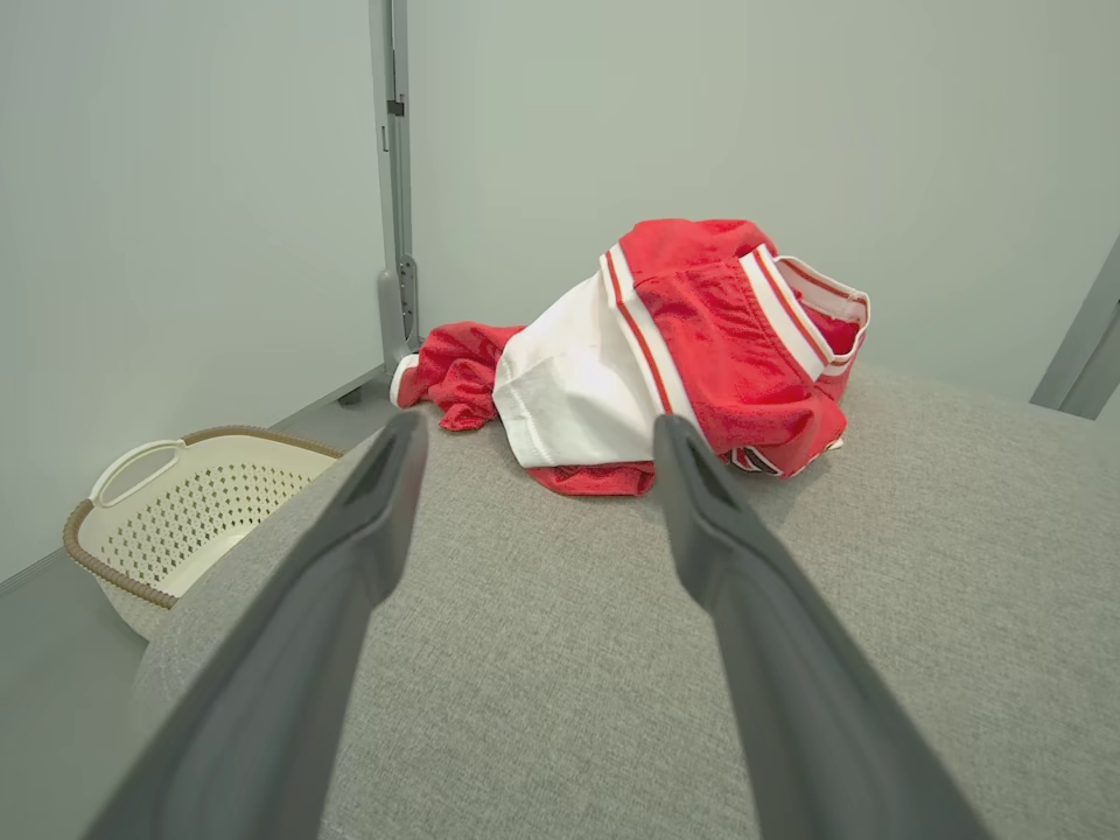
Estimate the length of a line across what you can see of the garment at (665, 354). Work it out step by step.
Physical size ≈ 32.9 cm
Endpoints: (393, 387), (865, 331)
Size in pixels = √((865 − 393)² + (387 − 331)²) = 475 px
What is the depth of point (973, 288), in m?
0.672
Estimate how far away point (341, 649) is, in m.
0.070
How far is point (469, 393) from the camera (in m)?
0.366
